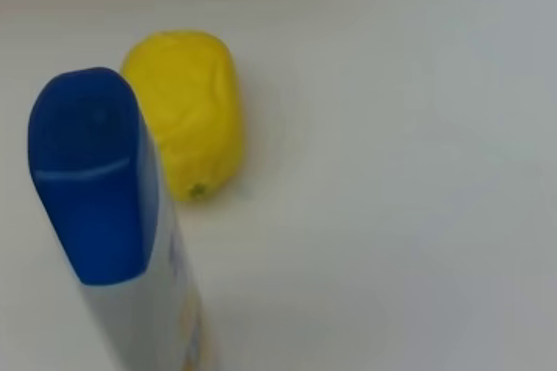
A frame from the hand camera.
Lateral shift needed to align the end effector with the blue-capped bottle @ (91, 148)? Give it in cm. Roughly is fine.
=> left 6 cm
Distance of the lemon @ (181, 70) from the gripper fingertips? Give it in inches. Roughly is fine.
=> 12 in
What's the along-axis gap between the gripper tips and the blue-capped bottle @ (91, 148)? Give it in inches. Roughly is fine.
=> 5 in
